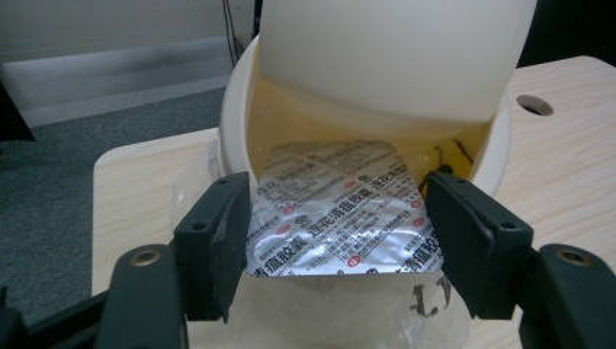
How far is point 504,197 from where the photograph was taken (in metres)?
0.32

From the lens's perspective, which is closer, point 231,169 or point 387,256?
point 387,256

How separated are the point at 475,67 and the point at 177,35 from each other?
4.690 ft

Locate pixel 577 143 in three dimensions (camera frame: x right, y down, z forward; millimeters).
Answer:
(341, -40, 396)

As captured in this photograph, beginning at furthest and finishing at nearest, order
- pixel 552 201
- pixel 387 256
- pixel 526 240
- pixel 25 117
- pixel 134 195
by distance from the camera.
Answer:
pixel 25 117
pixel 552 201
pixel 134 195
pixel 387 256
pixel 526 240

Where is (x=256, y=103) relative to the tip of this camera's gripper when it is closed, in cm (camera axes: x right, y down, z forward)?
(-3.3, -4.0, 3.0)

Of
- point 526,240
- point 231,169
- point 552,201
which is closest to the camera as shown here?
point 526,240

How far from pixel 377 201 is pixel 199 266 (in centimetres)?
5.8

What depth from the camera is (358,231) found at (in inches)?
3.64

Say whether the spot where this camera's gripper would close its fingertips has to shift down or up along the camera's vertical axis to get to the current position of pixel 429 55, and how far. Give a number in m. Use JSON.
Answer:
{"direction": "up", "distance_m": 0.047}

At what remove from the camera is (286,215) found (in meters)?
0.10

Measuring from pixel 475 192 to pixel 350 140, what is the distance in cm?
6.3

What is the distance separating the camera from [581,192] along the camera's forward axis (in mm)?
338

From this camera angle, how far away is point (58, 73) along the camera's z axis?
4.182 feet

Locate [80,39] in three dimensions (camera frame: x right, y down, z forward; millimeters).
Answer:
(-860, -510, 1182)

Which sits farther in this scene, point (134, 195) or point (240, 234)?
point (134, 195)

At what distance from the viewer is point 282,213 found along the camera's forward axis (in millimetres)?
97

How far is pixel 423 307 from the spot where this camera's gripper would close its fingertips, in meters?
0.07

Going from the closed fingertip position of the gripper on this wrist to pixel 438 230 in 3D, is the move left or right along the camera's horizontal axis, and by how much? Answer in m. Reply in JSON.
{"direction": "right", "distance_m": 0.028}

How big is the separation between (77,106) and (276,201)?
164.5 centimetres

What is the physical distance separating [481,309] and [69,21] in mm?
1507

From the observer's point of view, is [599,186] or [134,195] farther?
[599,186]

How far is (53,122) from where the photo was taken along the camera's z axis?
4.497 ft

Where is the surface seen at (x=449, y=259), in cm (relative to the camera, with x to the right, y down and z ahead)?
(3.9, 2.3, 8.6)

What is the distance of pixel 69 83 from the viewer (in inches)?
51.66

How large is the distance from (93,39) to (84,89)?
0.26 m

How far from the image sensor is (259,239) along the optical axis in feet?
0.30
